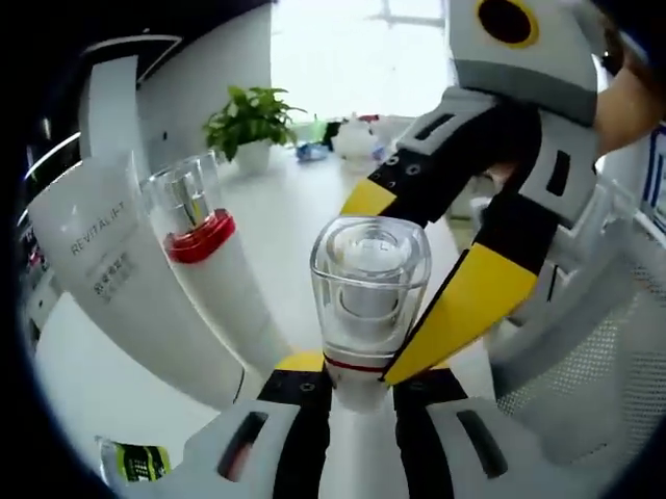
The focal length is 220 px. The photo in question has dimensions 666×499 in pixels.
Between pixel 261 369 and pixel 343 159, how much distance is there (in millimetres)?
578

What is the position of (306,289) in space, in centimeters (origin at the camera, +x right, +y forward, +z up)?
(-5.4, 24.0, -3.8)

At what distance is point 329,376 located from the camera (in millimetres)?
88

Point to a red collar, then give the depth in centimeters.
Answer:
(202, 241), 8.8 centimeters

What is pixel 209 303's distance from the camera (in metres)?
0.097

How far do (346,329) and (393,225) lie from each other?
3.3cm

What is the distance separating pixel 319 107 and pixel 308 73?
39.9cm

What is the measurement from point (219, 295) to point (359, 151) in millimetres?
565

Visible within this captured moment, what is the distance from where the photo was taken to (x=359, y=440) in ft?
0.371

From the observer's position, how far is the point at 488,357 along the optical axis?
154 mm

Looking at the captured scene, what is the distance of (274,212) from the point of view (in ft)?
1.367

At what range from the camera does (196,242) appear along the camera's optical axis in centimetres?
8.6

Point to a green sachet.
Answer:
(130,457)

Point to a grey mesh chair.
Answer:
(583, 385)

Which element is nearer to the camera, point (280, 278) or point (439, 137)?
point (439, 137)

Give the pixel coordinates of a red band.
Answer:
[356, 367]

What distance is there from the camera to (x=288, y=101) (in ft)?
5.521

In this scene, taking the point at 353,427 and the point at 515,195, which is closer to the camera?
the point at 515,195

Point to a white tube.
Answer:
(125,281)

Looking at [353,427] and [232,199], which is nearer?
[353,427]

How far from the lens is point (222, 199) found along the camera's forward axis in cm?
53.9

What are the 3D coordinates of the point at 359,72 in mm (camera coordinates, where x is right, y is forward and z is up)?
(43, 1500, 1683)

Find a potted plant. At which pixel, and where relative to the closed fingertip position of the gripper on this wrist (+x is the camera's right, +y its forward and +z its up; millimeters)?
[248,125], offset (-344, 440, 476)
